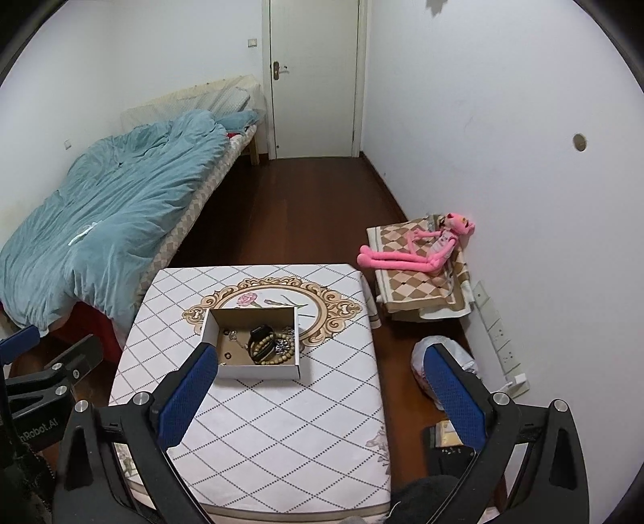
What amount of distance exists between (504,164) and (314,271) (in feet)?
2.256

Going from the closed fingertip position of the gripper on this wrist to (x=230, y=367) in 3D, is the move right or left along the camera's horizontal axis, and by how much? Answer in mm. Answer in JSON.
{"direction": "left", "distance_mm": 149}

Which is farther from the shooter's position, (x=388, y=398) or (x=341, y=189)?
(x=341, y=189)

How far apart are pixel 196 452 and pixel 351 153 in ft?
8.678

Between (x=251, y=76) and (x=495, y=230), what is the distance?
2.222 metres

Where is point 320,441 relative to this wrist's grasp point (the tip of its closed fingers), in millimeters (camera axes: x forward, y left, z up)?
(220, 1, -243)

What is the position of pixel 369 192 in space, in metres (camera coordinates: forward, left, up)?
(1.858, -0.391, 0.643)

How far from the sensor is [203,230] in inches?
58.89

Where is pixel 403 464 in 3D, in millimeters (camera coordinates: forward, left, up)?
(621, -281, -638)

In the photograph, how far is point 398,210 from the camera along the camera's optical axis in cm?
157.5

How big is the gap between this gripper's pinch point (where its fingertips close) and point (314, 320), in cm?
39.8

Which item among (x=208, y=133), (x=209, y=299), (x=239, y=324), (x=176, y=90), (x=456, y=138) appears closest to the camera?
(x=239, y=324)

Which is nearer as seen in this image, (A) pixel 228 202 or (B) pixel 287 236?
(B) pixel 287 236

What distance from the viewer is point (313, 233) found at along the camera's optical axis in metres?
1.473

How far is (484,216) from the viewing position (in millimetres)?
726

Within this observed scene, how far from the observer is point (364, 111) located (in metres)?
2.011

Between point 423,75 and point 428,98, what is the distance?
15.3cm

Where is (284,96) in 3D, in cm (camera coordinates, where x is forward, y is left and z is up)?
(186.5, 33.2, 165.7)

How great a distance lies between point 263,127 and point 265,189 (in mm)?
783

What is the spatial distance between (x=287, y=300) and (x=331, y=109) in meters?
2.181

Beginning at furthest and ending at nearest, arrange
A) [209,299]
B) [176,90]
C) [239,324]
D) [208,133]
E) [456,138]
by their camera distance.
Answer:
[176,90] > [208,133] > [456,138] > [209,299] > [239,324]

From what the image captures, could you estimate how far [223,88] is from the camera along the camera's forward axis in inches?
64.46

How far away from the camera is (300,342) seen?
0.487m

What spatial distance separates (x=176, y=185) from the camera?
795 mm

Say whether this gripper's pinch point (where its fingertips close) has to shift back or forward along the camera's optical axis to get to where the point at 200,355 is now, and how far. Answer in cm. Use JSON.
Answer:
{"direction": "back", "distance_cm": 3.5}

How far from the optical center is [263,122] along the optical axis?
2037 millimetres

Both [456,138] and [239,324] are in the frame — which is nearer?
[239,324]
